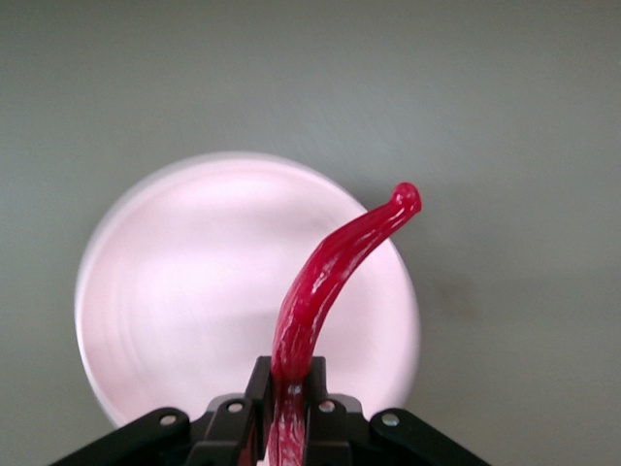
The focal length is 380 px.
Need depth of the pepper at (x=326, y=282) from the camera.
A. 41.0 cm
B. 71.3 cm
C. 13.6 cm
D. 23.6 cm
C
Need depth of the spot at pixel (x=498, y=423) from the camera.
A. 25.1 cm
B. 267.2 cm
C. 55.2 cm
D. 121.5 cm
A
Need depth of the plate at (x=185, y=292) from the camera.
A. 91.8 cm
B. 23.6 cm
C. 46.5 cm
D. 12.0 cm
B
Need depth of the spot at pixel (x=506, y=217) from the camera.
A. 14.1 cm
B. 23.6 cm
B
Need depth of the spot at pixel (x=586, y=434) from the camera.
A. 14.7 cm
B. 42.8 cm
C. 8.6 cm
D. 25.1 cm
D
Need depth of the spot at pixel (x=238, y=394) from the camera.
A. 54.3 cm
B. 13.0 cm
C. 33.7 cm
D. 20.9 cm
B
